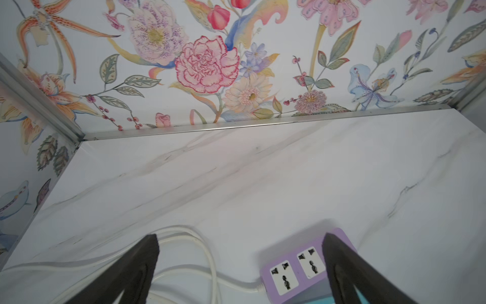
Please give the horizontal and the vertical move that line up the jaws with the purple power strip.
Answer:
Right by 8.9 centimeters and down by 19.0 centimeters
tcp to the purple power strip along the approach axis, how far
Answer:
9.4 centimeters
